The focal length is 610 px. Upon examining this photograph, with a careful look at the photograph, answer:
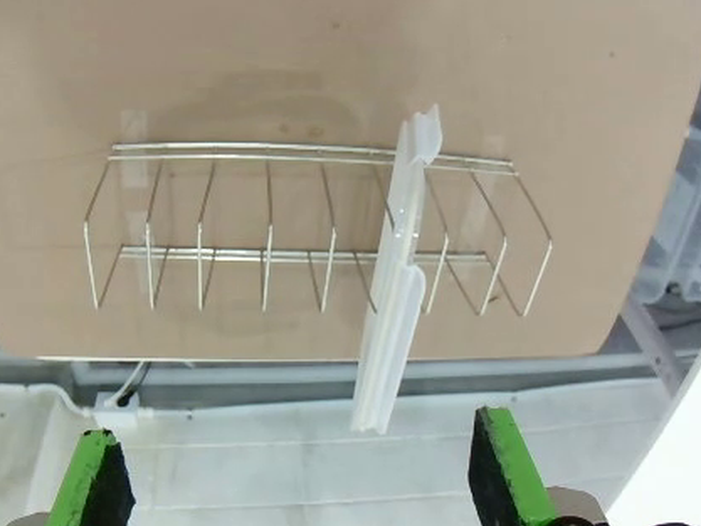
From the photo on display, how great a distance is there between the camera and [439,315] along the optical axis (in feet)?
1.781

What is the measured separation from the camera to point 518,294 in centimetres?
54.2

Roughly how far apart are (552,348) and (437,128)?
0.337 m

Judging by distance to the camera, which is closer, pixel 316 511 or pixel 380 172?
pixel 380 172

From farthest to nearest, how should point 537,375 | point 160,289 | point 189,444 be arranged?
1. point 537,375
2. point 189,444
3. point 160,289

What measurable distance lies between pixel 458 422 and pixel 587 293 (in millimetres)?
1356

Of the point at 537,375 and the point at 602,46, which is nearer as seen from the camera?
the point at 602,46

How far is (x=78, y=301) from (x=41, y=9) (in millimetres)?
248

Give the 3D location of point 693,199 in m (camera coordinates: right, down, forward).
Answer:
(0.928, -0.183, 1.473)

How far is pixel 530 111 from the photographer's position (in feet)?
1.446

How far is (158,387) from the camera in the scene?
180.9 centimetres

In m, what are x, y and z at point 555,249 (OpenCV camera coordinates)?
(0.180, -0.013, 0.518)

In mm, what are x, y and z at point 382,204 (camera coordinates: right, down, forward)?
(25, -46, 471)

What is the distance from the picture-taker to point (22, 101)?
38.3 centimetres

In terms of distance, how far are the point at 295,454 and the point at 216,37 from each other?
4.818ft

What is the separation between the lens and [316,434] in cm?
174.4

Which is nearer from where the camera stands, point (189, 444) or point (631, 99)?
point (631, 99)

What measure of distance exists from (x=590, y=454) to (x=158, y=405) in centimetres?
134.4

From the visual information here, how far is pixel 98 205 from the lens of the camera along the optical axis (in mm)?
439

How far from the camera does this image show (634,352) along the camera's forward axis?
79.03 inches

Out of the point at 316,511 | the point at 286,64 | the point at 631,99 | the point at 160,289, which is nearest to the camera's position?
the point at 286,64

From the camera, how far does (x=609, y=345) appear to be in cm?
196.1

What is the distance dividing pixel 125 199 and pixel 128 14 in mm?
142
